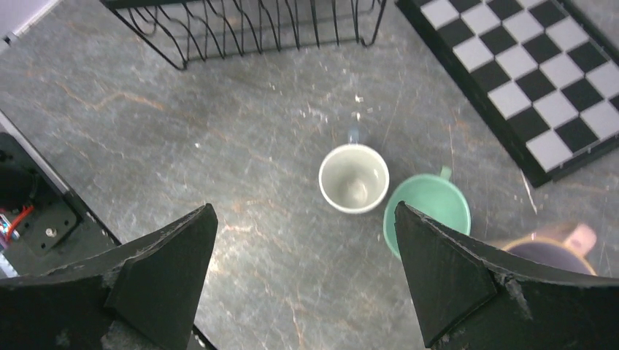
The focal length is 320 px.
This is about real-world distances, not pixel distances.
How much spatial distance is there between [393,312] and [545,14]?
40.6cm

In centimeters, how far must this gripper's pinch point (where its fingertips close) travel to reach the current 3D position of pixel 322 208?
24.7

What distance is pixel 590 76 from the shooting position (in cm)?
36.2

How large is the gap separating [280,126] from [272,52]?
11.5cm

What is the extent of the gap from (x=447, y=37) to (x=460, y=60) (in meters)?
0.035

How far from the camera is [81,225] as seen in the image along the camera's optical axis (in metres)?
0.419

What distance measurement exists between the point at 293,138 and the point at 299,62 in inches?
4.49

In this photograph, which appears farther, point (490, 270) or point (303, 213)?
point (303, 213)

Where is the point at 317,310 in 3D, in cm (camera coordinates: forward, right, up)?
(36.7, 1.1, -15.8)

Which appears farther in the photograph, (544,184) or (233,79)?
(233,79)

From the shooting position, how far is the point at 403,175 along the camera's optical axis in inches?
15.53

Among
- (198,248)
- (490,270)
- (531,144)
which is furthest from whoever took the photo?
(531,144)

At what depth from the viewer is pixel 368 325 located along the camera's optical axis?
35.9cm

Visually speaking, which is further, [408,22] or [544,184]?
[408,22]

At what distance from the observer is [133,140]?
444mm

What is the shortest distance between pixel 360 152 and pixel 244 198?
169 mm

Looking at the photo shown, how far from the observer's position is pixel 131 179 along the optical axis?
43.0 centimetres

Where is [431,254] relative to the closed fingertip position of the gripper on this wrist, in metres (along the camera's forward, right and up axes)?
(-0.043, 0.043, -0.010)

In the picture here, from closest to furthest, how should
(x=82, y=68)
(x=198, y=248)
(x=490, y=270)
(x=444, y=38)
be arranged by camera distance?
(x=490, y=270)
(x=198, y=248)
(x=444, y=38)
(x=82, y=68)

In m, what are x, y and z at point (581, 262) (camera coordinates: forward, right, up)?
(0.249, 0.218, -0.069)

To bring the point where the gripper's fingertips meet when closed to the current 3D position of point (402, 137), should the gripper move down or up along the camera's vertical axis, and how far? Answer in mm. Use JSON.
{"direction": "up", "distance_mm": 66}

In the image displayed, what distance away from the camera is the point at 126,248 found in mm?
93

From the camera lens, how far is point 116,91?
0.466m

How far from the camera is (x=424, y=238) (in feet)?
0.369

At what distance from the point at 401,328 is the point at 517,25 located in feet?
1.282

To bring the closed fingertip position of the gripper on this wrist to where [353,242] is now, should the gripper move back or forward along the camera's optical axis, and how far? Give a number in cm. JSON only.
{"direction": "forward", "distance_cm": 23.2}

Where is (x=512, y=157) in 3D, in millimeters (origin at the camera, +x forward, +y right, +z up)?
(382, 250, 23)
